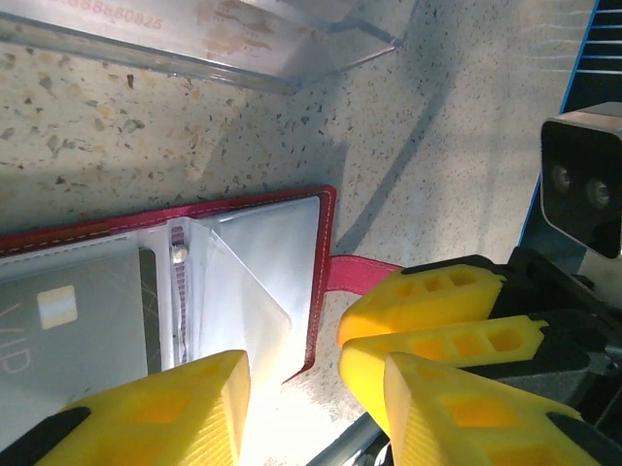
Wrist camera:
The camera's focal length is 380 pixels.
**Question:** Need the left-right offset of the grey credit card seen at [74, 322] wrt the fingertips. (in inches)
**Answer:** left by 2.6 inches

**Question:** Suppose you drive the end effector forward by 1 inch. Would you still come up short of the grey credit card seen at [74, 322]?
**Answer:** no

